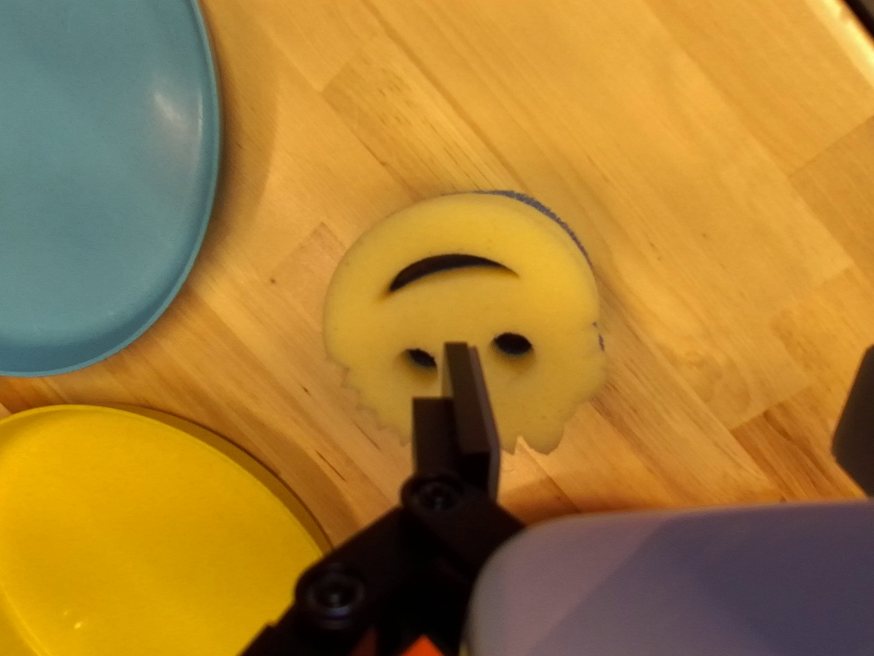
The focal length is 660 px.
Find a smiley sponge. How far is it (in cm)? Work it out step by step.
Location: (469, 270)
Edges: (323, 321), (596, 321)
Span in pixels = 596 - 323 = 273 px
True span: about 9.3 cm
Distance from the camera = focal length * true span / span in pixels = 660 * 9.3 / 273 = 22.5 cm
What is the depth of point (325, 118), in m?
0.260
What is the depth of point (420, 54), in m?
0.243
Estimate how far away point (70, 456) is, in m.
0.357
